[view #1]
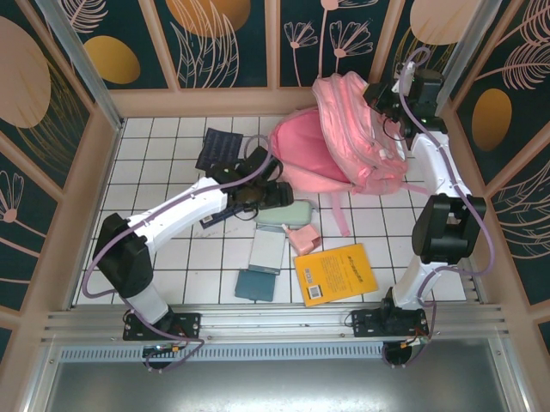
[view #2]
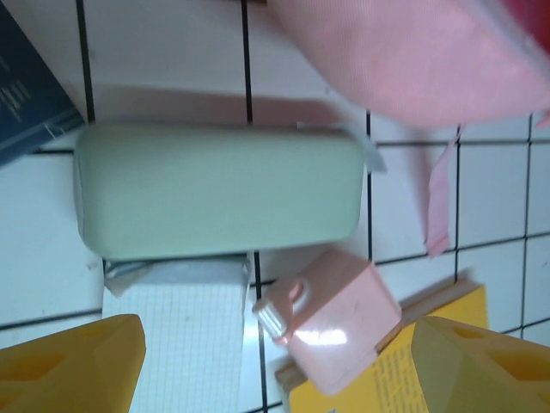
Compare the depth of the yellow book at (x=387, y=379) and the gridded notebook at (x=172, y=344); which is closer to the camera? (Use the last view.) gridded notebook
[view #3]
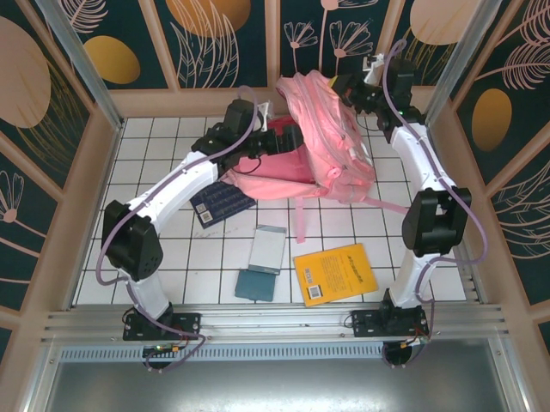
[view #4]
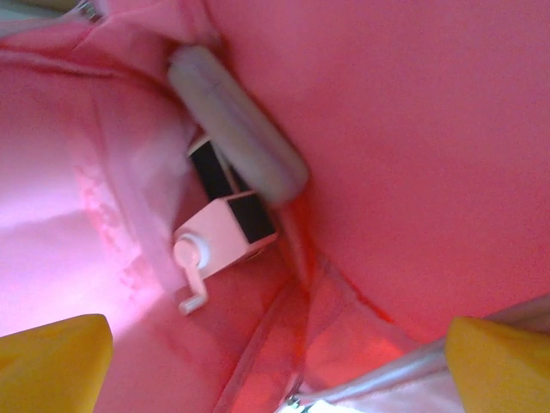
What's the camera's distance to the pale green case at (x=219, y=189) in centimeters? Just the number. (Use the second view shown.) 19
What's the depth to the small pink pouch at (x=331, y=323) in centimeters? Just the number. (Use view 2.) 21
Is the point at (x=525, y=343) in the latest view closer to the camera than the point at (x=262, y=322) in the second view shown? Yes.
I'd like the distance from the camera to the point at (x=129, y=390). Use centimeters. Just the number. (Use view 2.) 9
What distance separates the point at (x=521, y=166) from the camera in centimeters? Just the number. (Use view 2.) 34
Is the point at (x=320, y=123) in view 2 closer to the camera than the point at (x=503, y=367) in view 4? No.
